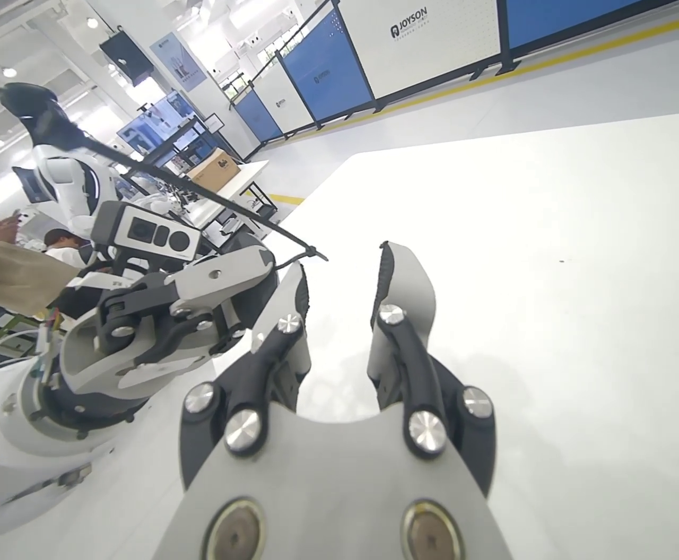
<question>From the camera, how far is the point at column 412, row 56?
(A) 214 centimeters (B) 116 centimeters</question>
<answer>A</answer>
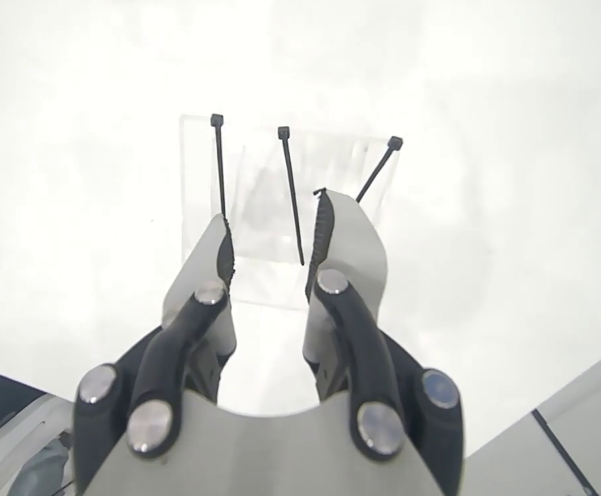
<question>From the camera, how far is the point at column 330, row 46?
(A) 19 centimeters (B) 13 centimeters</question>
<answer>B</answer>
